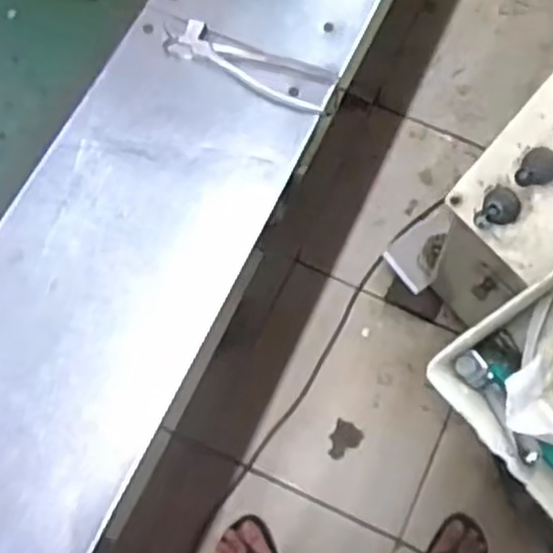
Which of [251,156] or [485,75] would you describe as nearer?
[251,156]

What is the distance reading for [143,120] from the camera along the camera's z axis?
77.2 centimetres

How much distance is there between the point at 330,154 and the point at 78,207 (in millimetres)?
900

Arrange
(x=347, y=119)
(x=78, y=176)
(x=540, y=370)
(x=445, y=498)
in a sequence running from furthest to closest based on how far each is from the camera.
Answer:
1. (x=347, y=119)
2. (x=445, y=498)
3. (x=78, y=176)
4. (x=540, y=370)

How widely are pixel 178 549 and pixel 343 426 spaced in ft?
1.196

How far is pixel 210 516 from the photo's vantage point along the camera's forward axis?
1.435m

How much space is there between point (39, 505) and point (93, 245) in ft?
0.763

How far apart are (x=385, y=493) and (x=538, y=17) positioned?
45.31 inches

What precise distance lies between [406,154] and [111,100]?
914 mm

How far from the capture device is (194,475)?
1444 millimetres

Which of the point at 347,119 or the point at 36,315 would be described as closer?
the point at 36,315

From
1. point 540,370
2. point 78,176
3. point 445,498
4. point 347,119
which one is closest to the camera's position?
point 540,370

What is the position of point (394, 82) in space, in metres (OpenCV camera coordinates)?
(0.272, -0.446, 1.631)

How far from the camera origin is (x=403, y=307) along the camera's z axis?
145.3cm

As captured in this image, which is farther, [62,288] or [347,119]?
[347,119]

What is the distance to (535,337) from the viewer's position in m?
0.694

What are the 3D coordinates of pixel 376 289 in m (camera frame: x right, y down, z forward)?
(0.206, 0.025, 1.493)

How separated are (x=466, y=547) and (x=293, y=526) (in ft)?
1.053

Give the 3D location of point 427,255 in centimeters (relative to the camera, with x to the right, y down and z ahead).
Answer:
(29.7, -4.3, 141.5)

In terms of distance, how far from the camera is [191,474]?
4.739 feet

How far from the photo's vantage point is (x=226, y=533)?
1429 mm

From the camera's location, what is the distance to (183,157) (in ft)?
2.469

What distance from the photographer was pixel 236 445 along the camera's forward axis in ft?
4.775
